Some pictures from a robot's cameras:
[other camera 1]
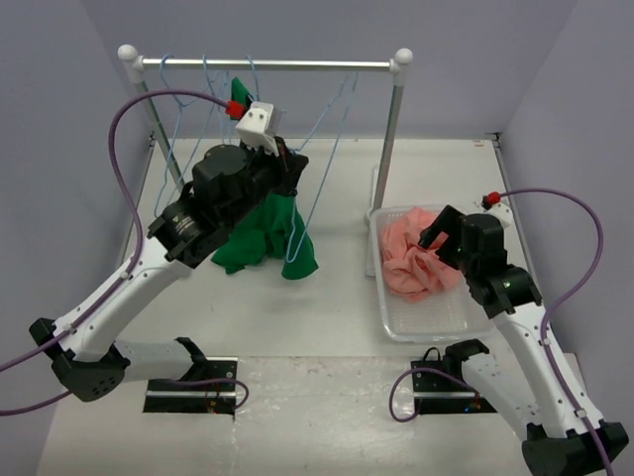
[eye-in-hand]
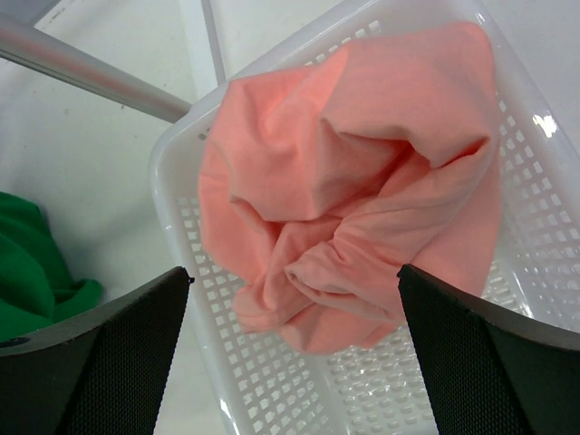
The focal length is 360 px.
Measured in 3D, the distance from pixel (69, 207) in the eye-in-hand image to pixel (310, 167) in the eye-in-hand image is 41.9 centimetres.
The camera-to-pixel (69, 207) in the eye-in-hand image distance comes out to 48.2 centimetres.
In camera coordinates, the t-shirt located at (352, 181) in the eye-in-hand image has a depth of 21.2 centimetres.
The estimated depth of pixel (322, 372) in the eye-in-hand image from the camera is 32.9 centimetres.
